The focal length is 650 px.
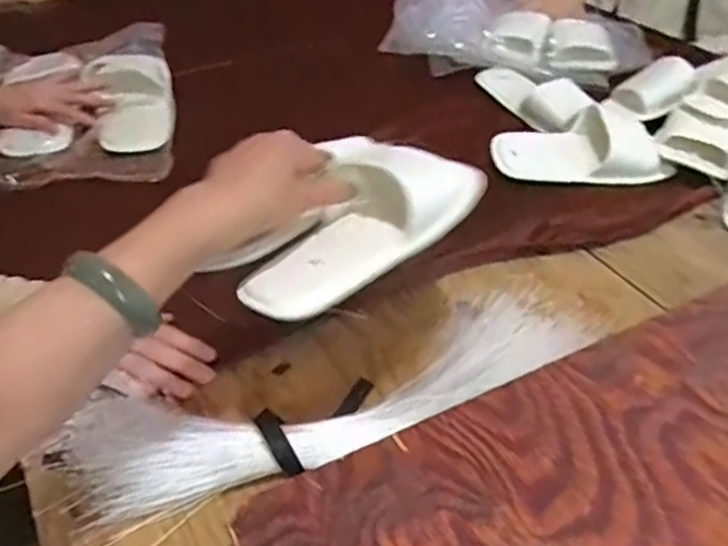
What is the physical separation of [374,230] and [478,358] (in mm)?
163

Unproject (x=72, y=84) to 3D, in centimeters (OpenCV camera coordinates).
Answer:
(-42.6, -27.6, 95.6)

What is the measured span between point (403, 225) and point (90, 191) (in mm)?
564

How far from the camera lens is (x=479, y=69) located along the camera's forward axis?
1.05 m

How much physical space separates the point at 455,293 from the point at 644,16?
1140 mm

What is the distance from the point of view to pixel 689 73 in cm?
91.4

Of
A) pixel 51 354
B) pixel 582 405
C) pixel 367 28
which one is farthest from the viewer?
pixel 367 28

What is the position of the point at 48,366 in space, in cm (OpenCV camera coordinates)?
(-17.0, 5.0, 35.4)

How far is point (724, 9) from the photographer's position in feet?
4.38

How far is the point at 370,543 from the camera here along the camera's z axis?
0.41 metres

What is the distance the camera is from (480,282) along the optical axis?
0.68 metres

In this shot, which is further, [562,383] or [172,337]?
[172,337]

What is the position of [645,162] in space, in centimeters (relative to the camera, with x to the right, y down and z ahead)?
(35.2, -13.8, 81.8)

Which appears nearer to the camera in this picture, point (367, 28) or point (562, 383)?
point (562, 383)

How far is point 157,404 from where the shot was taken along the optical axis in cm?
53.0

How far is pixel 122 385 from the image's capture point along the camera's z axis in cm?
53.0

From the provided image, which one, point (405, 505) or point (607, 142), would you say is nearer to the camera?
point (405, 505)

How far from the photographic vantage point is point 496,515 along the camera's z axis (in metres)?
0.42

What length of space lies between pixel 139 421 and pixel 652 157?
67.6 centimetres

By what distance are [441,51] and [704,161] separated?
42.2 cm

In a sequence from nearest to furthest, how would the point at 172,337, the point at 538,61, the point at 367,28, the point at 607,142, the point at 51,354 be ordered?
the point at 51,354 → the point at 172,337 → the point at 607,142 → the point at 538,61 → the point at 367,28

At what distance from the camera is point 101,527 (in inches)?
17.97

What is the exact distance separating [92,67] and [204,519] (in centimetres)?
72.3
